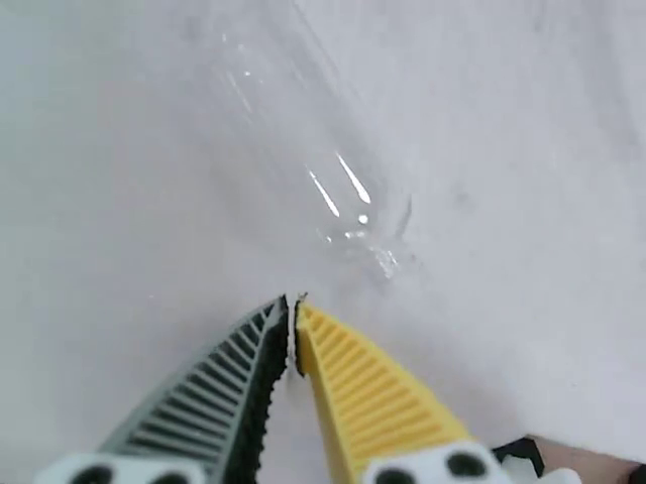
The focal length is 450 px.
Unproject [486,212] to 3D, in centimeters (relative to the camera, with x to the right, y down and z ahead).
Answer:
(6.0, -1.2, 16.9)

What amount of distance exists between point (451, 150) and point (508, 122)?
21 mm

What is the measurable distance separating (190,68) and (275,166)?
5.3 cm

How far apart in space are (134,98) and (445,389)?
0.18 m

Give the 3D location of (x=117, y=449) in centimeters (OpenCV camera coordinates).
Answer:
(-3.6, 3.6, 7.9)

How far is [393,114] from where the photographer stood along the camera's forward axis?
0.17 meters

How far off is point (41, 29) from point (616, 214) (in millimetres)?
242

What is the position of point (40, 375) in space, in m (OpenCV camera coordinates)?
(-0.137, 0.064, 0.220)

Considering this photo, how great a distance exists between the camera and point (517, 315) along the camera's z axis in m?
0.17

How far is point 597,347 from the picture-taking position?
0.17m

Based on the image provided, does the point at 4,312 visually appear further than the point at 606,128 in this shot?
Yes

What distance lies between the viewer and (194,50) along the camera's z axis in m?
0.18

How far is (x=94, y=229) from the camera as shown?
20.7 cm

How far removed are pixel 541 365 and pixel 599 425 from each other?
0.03 m

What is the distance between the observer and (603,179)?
15.9 cm

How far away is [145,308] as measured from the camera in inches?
8.20

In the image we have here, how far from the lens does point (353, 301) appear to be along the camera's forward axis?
187mm

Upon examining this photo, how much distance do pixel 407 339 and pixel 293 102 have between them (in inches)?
4.13

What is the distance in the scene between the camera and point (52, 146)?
204 mm
